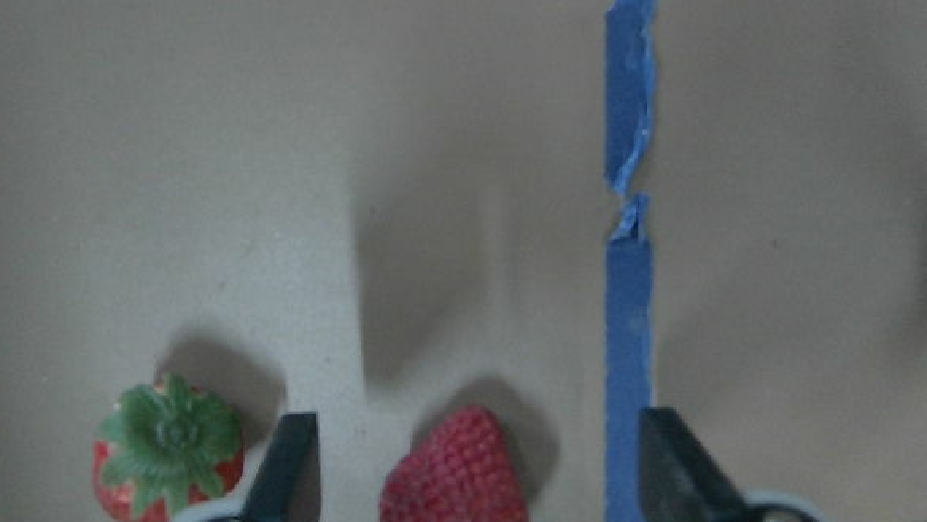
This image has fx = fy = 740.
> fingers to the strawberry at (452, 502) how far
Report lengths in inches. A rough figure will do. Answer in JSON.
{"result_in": 1}
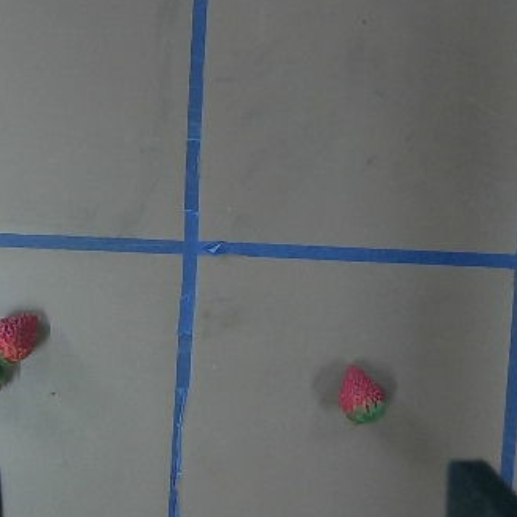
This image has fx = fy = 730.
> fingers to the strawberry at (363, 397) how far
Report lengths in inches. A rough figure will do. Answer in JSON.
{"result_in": 14}
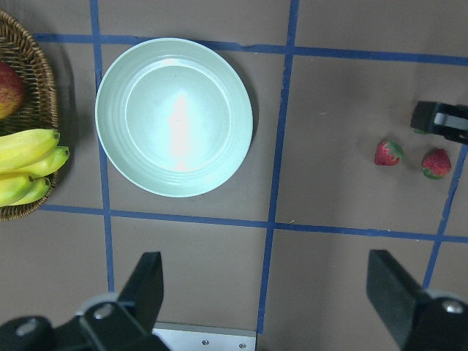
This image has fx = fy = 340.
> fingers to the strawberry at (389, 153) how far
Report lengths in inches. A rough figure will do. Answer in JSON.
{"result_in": 12}
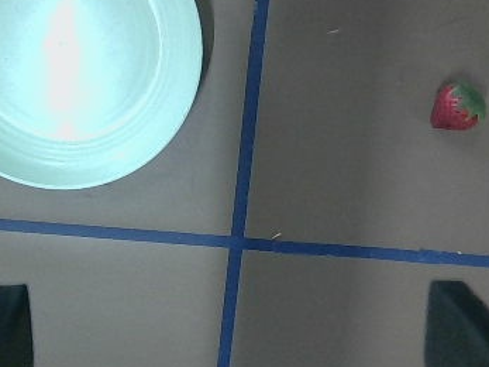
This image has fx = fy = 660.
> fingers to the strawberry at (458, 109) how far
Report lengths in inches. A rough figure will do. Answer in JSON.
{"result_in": 13}
